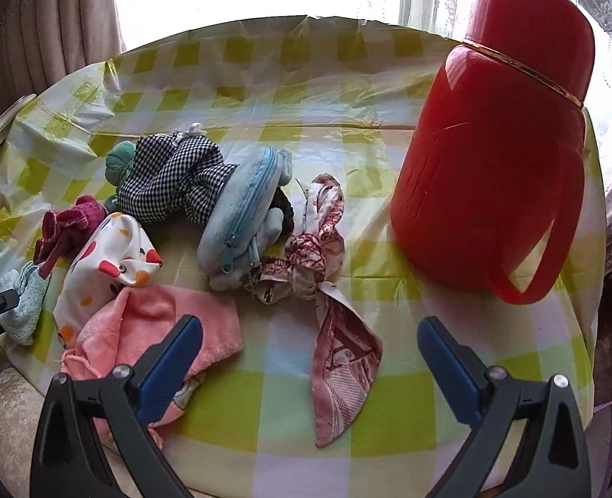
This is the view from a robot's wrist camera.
Tell me the distance from the viewpoint to the tall red thermos jug at (488, 149). I need it in inches. Roughly is fine. -> 4 inches
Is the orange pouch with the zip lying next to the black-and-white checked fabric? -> The zip pouch is light blue, not orange.
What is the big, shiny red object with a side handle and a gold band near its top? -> It is a thermos jug.
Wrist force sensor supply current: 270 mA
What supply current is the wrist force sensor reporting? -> 270 mA
how far is it the red-patterned scarf at (332, 301) to the spot at pixel (515, 323)
I need it in inches. Roughly is fine. -> 6 inches
From where this photo was taken, how far away is the light blue zip pouch at (243, 217) in inches? Roughly is fine. -> 6 inches
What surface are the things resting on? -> They are on a table covered with a shiny yellow-green and white checked cover.
